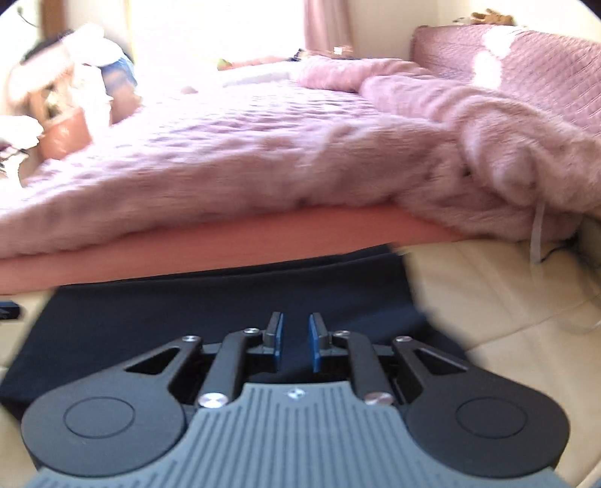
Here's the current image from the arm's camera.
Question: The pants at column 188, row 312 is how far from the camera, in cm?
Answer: approx. 25.9 centimetres

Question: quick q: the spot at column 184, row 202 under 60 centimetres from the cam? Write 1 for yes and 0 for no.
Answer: 1

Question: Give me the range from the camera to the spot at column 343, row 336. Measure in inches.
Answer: approx. 3.7 inches

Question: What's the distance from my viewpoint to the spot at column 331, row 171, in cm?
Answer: approx. 34.8 centimetres

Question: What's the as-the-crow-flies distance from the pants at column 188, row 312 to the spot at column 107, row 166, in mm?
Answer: approx. 335 millimetres

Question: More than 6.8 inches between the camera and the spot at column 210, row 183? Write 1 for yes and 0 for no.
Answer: 1

